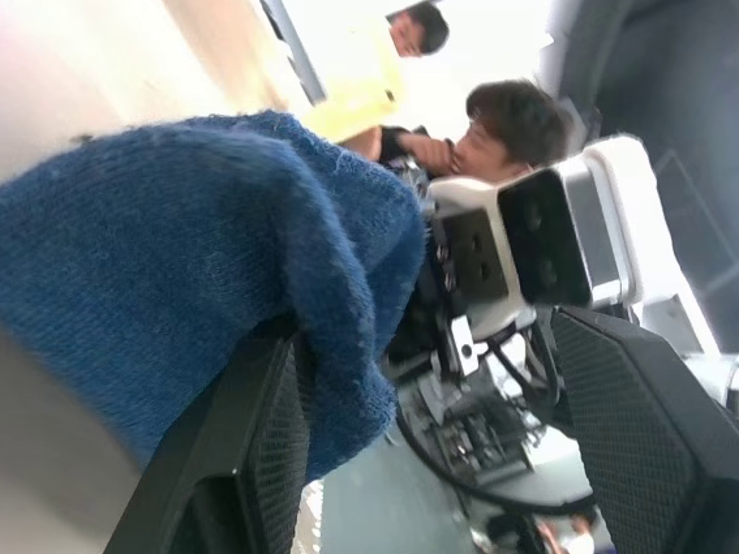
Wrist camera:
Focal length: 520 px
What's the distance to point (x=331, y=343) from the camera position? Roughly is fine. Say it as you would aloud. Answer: nine centimetres
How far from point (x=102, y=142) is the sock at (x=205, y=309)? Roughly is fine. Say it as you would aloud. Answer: three centimetres
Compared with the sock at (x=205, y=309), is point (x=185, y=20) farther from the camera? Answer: yes
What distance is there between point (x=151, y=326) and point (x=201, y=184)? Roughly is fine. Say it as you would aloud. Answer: three centimetres
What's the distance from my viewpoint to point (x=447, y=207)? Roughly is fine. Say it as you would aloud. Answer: eighteen centimetres
